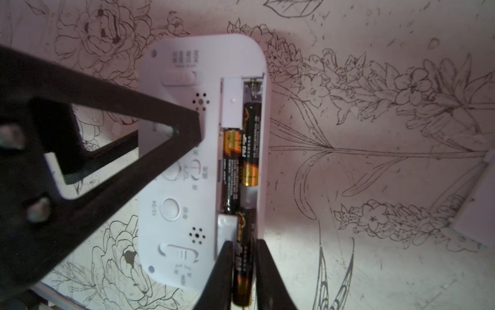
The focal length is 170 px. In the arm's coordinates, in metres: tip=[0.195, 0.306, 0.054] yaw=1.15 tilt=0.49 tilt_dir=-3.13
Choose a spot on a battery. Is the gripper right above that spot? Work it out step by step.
Battery: at (242, 279)
Going straight down, the gripper lands at: (244, 251)
Offset right in the image ≈ 0.001 m
Offset up in the image ≈ -0.010 m
Image right, in the arm's axes = (cos(yaw), sin(yaw)) = (cos(1.15), sin(1.15)) = (0.408, 0.913)
Image up, in the arm's axes = (-sin(yaw), cos(yaw)) = (-0.913, 0.408)
Move = offset right × image right + offset up × image up = 0.001 × (0.408, 0.913) + (-0.010) × (-0.913, 0.408) = (0.010, -0.003) m
Goal = tip + move = (0.195, 0.306) + (0.010, -0.003) = (0.205, 0.303) m
Length of the move = √(0.010² + (-0.003)²) = 0.010 m
Lined up (within 0.02 m)? 0.010 < 0.02, so yes
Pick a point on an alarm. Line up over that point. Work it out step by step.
Alarm: at (185, 171)
Going straight down, the gripper lands at: (244, 251)
Offset right in the image ≈ -0.033 m
Offset up in the image ≈ 0.040 m
Image right, in the arm's axes = (cos(yaw), sin(yaw)) = (cos(1.15), sin(1.15)) = (0.408, 0.913)
Image up, in the arm's axes = (-sin(yaw), cos(yaw)) = (-0.913, 0.408)
Move = offset right × image right + offset up × image up = -0.033 × (0.408, 0.913) + 0.040 × (-0.913, 0.408) = (-0.050, -0.014) m
Goal = tip + move = (0.195, 0.306) + (-0.050, -0.014) = (0.145, 0.292) m
Length of the move = √((-0.050)² + (-0.014)²) = 0.052 m
Lined up already (within 0.02 m)? 0.052 ≥ 0.02, so no
